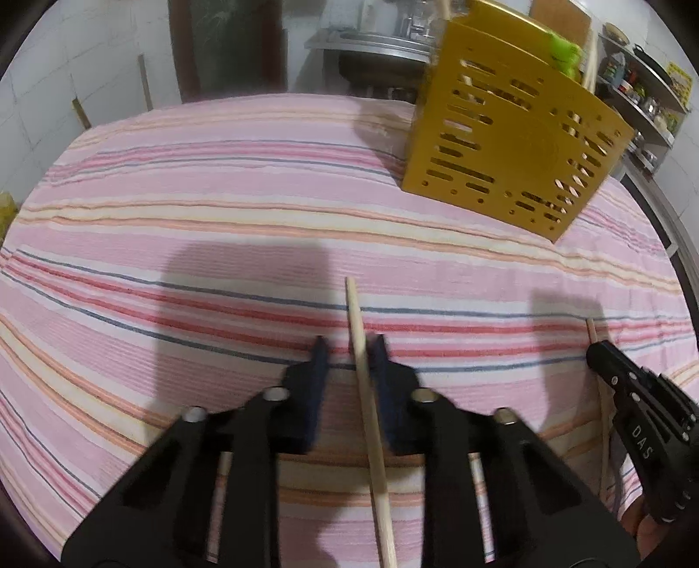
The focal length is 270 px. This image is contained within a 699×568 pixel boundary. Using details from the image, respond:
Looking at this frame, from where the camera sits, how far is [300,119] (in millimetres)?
227

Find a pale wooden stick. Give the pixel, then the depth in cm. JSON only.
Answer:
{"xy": [369, 414], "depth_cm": 10.3}

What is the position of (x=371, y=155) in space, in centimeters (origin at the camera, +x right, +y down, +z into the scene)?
(1.9, -10.0, 20.4)

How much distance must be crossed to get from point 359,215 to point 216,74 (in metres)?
1.585

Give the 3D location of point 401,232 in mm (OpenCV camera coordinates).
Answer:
(32, -28, 162)

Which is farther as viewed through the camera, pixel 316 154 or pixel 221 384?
pixel 316 154

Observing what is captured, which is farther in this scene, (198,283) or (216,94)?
(216,94)

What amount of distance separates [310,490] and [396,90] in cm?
107.2

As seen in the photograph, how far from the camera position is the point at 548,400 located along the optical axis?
10.9 centimetres

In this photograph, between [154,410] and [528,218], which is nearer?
[154,410]

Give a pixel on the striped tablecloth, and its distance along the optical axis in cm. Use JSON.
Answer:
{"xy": [218, 209], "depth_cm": 15.8}

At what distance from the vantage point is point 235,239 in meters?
0.148

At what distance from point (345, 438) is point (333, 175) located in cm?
16.5

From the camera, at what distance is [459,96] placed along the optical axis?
0.396 ft

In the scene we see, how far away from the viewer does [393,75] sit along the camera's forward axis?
724mm

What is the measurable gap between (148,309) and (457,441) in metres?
0.154

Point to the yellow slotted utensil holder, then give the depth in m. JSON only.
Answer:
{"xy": [506, 148], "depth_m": 0.139}

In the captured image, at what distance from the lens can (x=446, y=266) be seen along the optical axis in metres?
0.151

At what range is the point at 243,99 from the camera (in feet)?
0.840

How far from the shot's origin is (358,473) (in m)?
0.092
